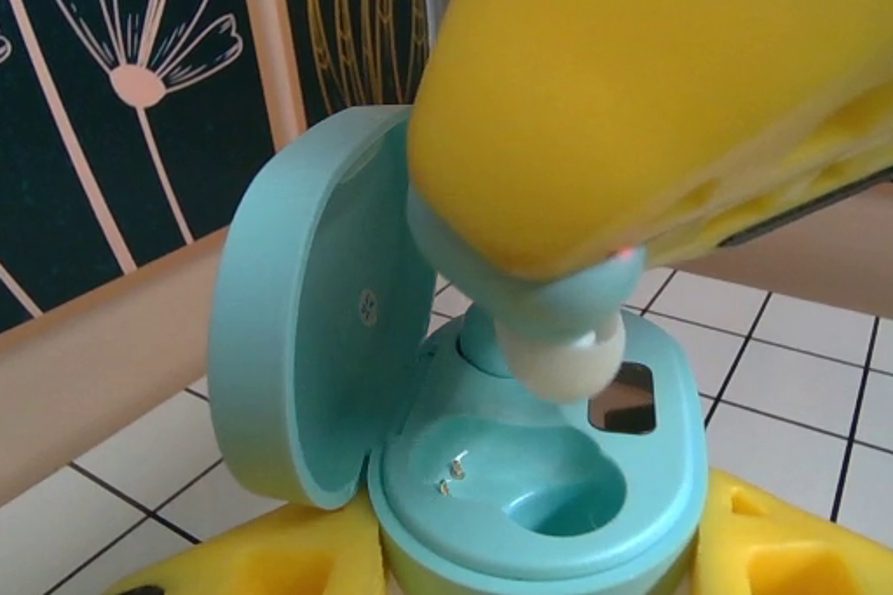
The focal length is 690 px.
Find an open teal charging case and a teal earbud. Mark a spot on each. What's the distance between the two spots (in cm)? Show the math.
Open teal charging case: at (487, 560), depth ≈ 6.7 cm
Teal earbud: at (557, 337), depth ≈ 6.3 cm
Offset in the image plane ≈ 2.3 cm
Depth offset = 6.7 - 6.3 = 0.4 cm
Straight-line distance = √(offset in the image plane² + depth offset²) = √(2.3² + 0.4²) = 2.3 cm
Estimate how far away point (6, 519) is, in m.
0.462
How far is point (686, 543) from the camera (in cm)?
7.0
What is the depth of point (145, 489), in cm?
48.3
